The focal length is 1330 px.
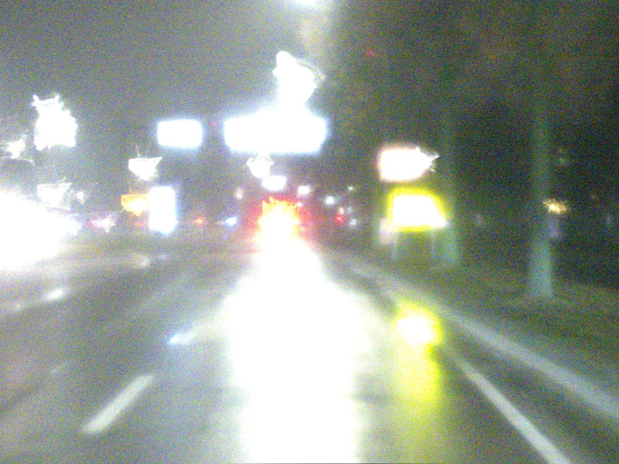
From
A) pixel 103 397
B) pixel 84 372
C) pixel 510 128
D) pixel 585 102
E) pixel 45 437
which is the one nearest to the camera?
pixel 45 437

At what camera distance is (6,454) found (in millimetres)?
8396

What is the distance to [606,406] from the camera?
10066mm

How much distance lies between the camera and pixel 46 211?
33.6 meters

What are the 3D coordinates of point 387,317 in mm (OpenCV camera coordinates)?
(1998, 2155, 33778)

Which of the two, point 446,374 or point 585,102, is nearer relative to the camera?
point 585,102

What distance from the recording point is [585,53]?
18.9 meters

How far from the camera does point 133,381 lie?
1173 centimetres

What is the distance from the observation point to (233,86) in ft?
241

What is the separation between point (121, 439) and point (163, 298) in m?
65.3

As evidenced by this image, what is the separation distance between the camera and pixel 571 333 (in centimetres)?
1512

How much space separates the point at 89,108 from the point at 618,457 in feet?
218

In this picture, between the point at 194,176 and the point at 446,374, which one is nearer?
the point at 446,374

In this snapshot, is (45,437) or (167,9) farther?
(167,9)

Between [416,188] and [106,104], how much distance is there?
4215cm

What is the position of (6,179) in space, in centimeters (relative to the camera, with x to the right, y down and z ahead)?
(-764, -133, 3359)

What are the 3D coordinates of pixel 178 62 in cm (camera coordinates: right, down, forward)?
(-726, -931, 7328)

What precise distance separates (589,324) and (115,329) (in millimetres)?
6023

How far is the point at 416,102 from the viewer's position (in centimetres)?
3370

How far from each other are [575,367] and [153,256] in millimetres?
62791

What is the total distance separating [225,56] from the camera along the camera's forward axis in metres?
73.4

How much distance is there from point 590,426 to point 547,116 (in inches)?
407

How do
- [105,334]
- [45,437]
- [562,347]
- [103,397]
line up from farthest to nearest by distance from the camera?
[105,334]
[562,347]
[103,397]
[45,437]
